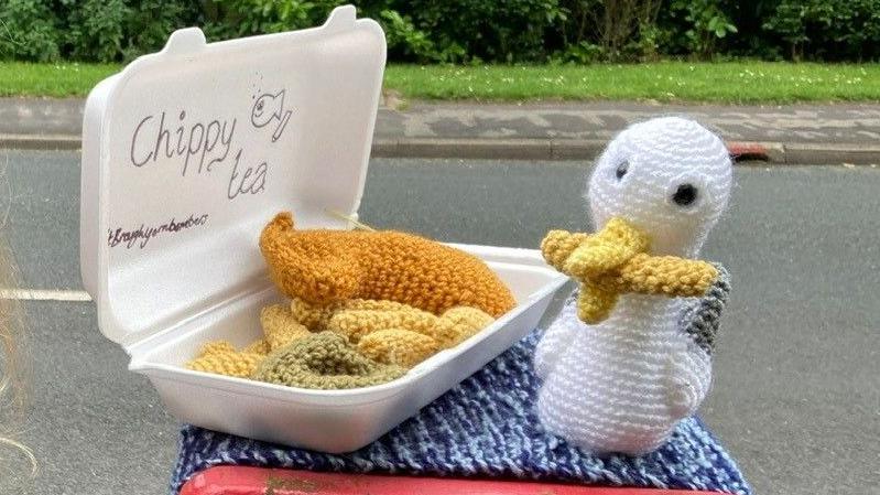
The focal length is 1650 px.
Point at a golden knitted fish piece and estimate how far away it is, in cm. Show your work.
Location: (379, 269)
Opposite edges: (260, 249), (511, 293)
Size in the image = √((511 − 260)² + (293 − 249)²) = 255 px
Physical size ≈ 15.3 cm
Distance = focal length × physical size / size in the image = 1650 × 15.3 / 255 = 99.0 cm
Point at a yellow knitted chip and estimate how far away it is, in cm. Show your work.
Location: (620, 267)
Opposite edges: (543, 254), (713, 280)
Size in the image = √((713 − 543)² + (280 − 254)²) = 172 px
Physical size ≈ 8.4 cm
Distance = focal length × physical size / size in the image = 1650 × 8.4 / 172 = 80.6 cm
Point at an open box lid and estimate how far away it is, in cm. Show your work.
Location: (219, 164)
Opposite edges: (87, 290), (375, 22)
Size in the image = √((375 − 87)² + (290 − 22)²) = 393 px
Physical size ≈ 22.8 cm
Distance = focal length × physical size / size in the image = 1650 × 22.8 / 393 = 95.7 cm
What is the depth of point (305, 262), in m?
0.973
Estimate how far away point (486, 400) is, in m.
0.919
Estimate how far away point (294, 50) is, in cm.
98.8
